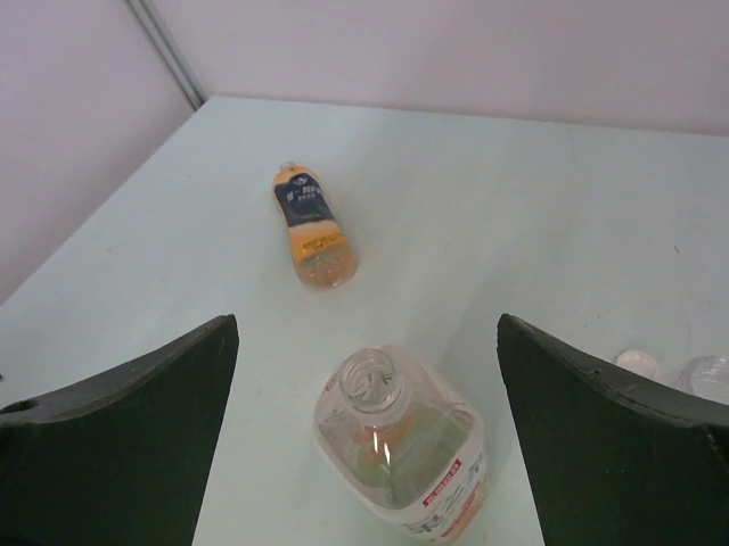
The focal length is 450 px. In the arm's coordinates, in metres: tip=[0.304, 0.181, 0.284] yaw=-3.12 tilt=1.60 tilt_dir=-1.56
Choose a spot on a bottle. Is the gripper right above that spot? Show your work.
Bottle: pixel (395, 431)
Where the gripper would land: (400, 397)
Error right in the image ≈ -0.008 m
Error up in the image ≈ -0.005 m
Image right, in the arm's axes = (cos(yaw), sin(yaw)) = (cos(-3.12), sin(-3.12)) = (-1.000, -0.022)
Image up, in the arm's axes = (-sin(yaw), cos(yaw)) = (0.022, -1.000)
Move = error right × image right + error up × image up = -0.008 × (-1.000, -0.022) + (-0.005) × (0.022, -1.000) = (0.008, 0.005) m
New position = tip + move = (0.304, 0.181) + (0.008, 0.005) = (0.312, 0.186) m
Distance to move = √(0.008² + 0.005²) = 0.009 m
Lined up (within 0.02 m)? 0.009 < 0.02, so yes
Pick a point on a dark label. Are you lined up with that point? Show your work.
Dark label: pixel (300, 196)
Where the gripper would land: (400, 397)
Error right in the image ≈ -0.136 m
Error up in the image ≈ 0.338 m
Image right, in the arm's axes = (cos(yaw), sin(yaw)) = (cos(-3.12), sin(-3.12)) = (-1.000, -0.022)
Image up, in the arm's axes = (-sin(yaw), cos(yaw)) = (0.022, -1.000)
Move = error right × image right + error up × image up = -0.136 × (-1.000, -0.022) + 0.338 × (0.022, -1.000) = (0.143, -0.335) m
New position = tip + move = (0.304, 0.181) + (0.143, -0.335) = (0.447, -0.154) m
Distance to move = √(0.143² + (-0.335)²) = 0.364 m
Lined up (within 0.02 m)? 0.364 ≥ 0.02, so no
